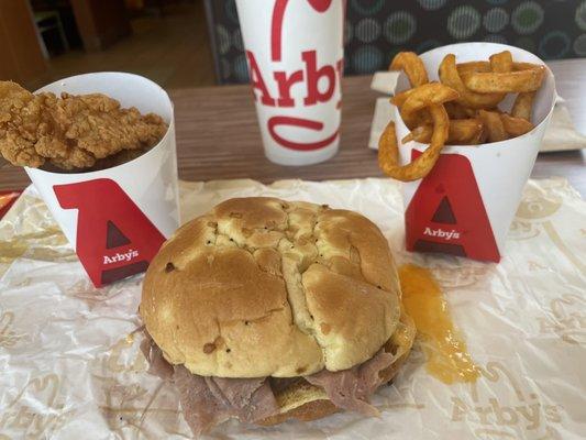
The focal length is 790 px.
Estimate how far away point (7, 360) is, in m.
0.376
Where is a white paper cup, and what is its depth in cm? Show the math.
Location: (473, 173)
Edge pixels: (449, 252), (510, 47)
Size in the image = sqrt((510 - 449)^2 + (252 - 47)^2) = 214 px
True size ≈ 10.6 cm
Distance from the camera = focal length * true size / size in the image = 790 * 10.6 / 214 = 39.1 cm
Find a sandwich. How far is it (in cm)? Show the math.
Location: (274, 312)
Edge pixels: (142, 317), (401, 308)
Size in the image = sqrt((401 - 142)^2 + (317 - 308)^2) = 259 px
True size ≈ 11.1 cm
Distance from the camera = focal length * true size / size in the image = 790 * 11.1 / 259 = 33.9 cm
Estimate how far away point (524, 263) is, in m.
0.409
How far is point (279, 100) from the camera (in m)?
0.468
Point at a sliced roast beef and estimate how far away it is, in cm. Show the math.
Location: (262, 389)
Edge pixels: (150, 372), (380, 383)
Size in the image = sqrt((380 - 150)^2 + (383 - 372)^2) = 230 px
True size ≈ 9.8 cm
Distance from the camera = focal length * true size / size in the image = 790 * 9.8 / 230 = 33.7 cm
